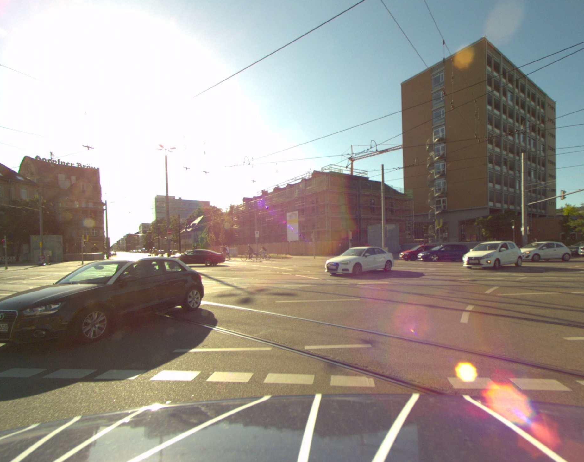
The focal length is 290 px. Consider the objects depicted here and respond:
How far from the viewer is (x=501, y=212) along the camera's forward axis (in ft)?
176

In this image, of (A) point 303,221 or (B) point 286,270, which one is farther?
(A) point 303,221

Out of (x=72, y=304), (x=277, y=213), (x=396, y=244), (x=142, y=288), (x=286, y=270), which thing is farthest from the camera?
(x=277, y=213)

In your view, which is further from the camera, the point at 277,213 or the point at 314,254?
the point at 277,213

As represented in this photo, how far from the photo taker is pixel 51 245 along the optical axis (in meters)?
47.3

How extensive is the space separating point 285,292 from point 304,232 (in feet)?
136

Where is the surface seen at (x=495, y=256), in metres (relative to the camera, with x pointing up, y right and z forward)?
(-1.34, 10.79, 14.18)

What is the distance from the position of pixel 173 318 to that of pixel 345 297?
488 cm

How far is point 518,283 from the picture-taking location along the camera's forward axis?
10.3 metres

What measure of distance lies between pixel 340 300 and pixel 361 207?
41453 mm

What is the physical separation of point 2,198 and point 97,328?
74.4m

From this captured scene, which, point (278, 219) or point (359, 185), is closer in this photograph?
point (359, 185)

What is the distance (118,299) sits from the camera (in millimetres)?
5539

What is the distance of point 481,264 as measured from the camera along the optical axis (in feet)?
47.6

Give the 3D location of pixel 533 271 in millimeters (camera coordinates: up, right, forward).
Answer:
(-2063, 12397, 13491)

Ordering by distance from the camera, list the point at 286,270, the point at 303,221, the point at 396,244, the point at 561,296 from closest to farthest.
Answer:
the point at 561,296 → the point at 286,270 → the point at 396,244 → the point at 303,221

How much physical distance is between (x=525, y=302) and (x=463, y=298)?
149 centimetres

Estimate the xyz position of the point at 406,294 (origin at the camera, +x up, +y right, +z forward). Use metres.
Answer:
(-2.08, 3.78, 8.98)

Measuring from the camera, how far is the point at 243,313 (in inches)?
292

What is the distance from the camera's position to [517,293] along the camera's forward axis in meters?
8.32

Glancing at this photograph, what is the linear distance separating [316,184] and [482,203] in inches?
1222

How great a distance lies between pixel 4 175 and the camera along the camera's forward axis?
60.7 m

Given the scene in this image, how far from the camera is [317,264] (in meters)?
23.1
